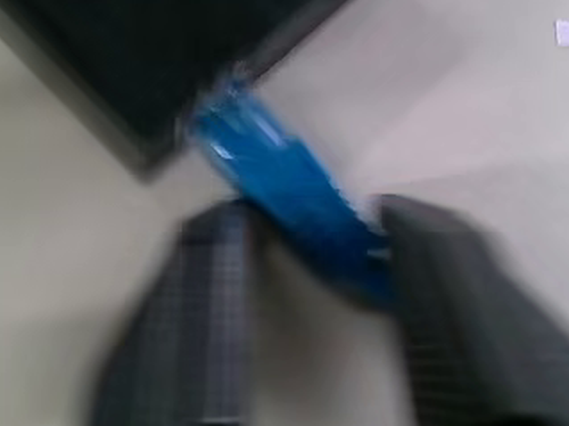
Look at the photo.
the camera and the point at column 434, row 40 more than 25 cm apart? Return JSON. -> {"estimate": false}
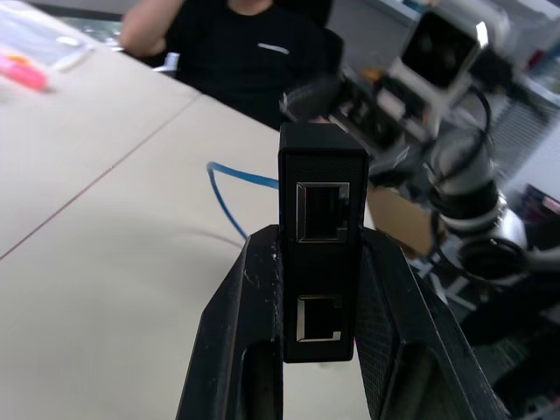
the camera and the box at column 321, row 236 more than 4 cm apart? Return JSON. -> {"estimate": true}
